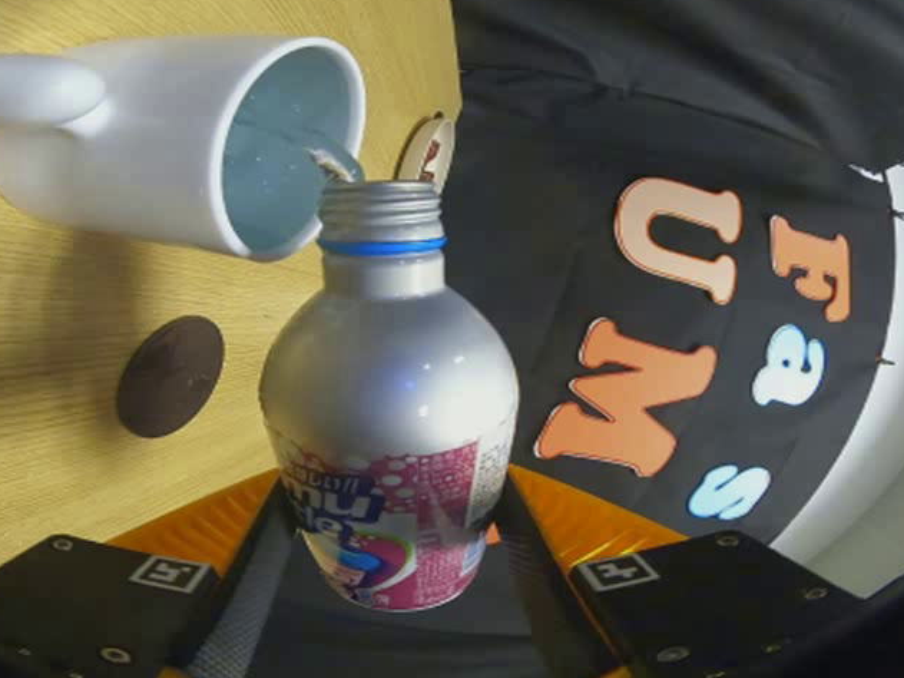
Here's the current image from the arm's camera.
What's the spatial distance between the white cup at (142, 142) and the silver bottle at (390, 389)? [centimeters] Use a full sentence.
The white cup and the silver bottle are 8.2 cm apart.
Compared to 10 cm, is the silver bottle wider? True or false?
false
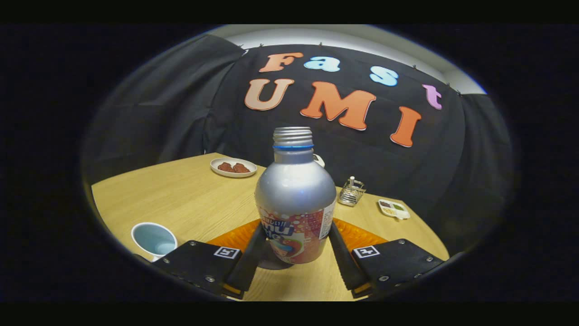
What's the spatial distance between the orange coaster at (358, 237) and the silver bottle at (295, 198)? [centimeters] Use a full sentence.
The orange coaster and the silver bottle are 6.9 cm apart.
